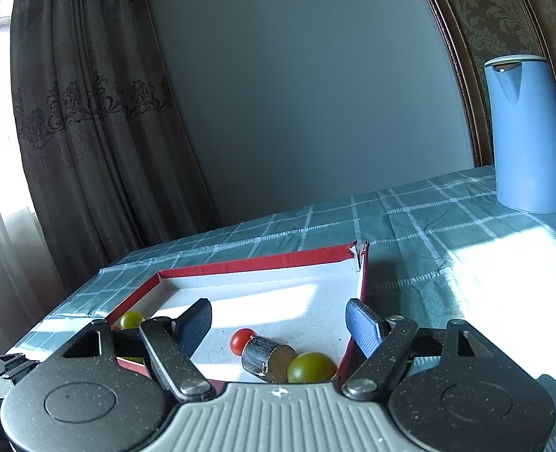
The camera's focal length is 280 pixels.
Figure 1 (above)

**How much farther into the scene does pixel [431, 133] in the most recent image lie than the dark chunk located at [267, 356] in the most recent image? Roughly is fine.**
~69 cm

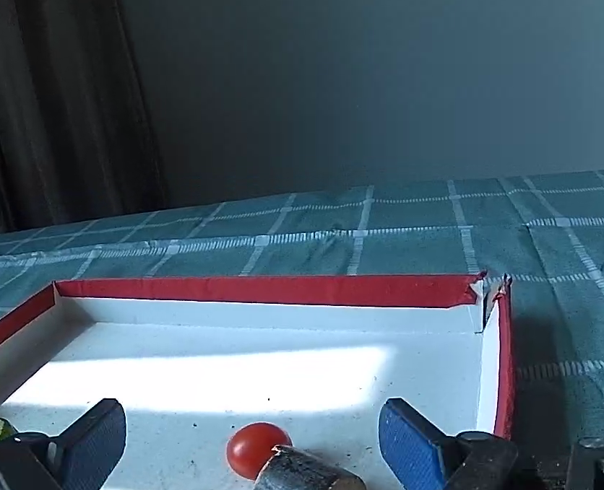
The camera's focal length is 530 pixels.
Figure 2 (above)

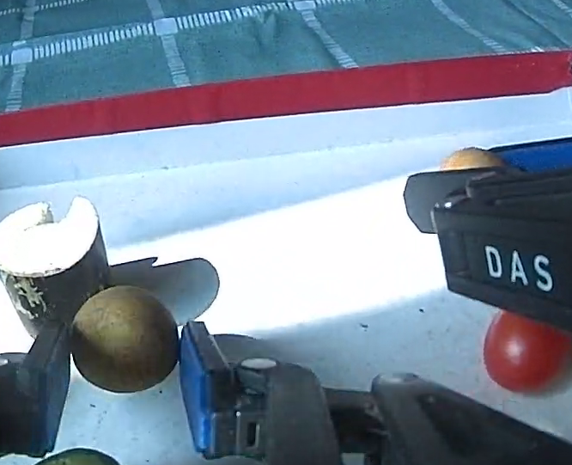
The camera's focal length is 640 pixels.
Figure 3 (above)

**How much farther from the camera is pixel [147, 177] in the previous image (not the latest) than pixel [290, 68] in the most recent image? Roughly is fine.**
105 cm

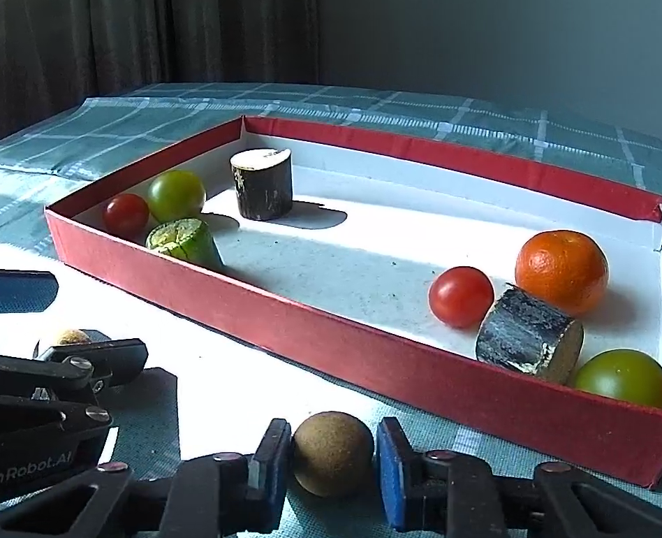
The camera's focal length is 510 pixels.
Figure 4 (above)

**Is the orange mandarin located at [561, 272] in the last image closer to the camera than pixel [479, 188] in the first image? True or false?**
True

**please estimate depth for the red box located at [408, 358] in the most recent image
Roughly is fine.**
~17 cm

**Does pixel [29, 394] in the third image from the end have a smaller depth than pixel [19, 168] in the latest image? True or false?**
True

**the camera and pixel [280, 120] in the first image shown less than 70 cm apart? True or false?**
False

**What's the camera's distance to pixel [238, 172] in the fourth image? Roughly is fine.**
~30 cm

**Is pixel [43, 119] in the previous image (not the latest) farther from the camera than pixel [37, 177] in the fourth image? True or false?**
False

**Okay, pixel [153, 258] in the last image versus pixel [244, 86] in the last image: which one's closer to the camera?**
Pixel [153, 258] in the last image

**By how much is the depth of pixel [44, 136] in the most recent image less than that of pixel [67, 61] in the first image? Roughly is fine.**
20 cm

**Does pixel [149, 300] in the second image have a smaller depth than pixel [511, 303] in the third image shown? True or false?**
False

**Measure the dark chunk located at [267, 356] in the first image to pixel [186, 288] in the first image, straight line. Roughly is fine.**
~26 cm

